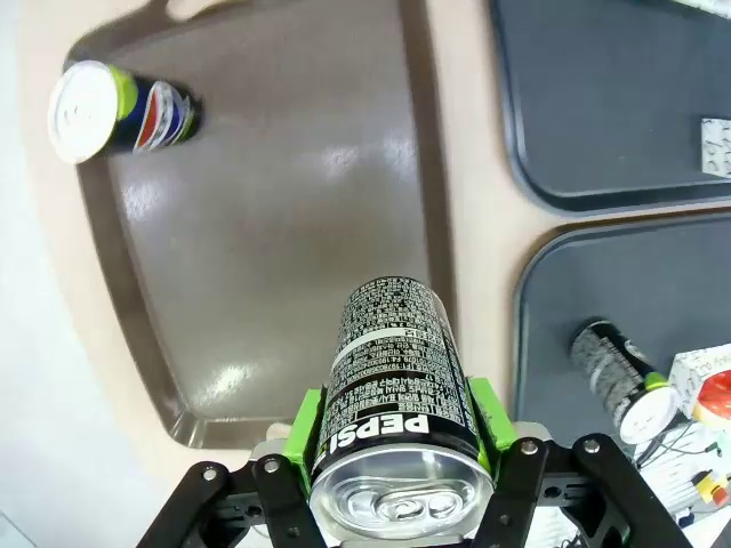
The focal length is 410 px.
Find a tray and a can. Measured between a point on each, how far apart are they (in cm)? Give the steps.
Tray: at (237, 234), depth ≈ 31.1 cm
Can: at (396, 470), depth ≈ 9.4 cm
Gap across the image ≈ 14.5 cm
Depth gap = 31.1 - 9.4 = 21.7 cm
Distance = √(gap across the image² + depth gap²) = √(14.5² + 21.7²) = 26.1 cm
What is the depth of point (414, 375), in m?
0.117
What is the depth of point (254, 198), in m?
0.300
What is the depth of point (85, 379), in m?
0.374
